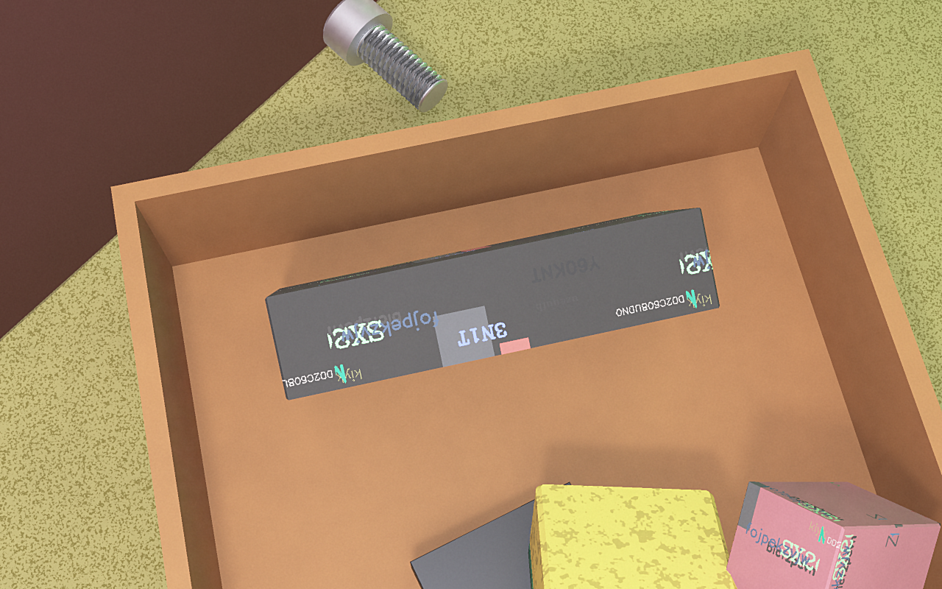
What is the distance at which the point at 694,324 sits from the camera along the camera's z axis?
0.575 m

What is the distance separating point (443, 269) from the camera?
1.567 ft

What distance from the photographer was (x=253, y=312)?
57.5 centimetres

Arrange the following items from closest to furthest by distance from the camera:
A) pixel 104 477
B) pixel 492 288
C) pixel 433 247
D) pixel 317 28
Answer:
pixel 492 288 < pixel 104 477 < pixel 433 247 < pixel 317 28

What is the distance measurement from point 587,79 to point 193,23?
0.555m

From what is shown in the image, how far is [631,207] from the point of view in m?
0.594

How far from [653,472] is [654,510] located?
63 millimetres

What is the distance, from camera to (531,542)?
0.503m

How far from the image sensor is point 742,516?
0.461m

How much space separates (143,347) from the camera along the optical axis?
1.617 feet

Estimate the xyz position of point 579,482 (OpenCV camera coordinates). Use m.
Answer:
(0.047, 0.082, 0.549)

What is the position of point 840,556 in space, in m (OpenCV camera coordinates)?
(0.125, 0.089, 0.428)

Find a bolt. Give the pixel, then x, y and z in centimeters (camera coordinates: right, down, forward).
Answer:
[382, 51], at (-4.2, -11.5, 60.0)

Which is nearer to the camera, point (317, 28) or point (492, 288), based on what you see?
point (492, 288)

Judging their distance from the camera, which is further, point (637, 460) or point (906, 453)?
point (637, 460)

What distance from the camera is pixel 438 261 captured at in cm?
47.7

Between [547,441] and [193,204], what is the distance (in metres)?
0.183

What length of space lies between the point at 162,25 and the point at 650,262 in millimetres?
677
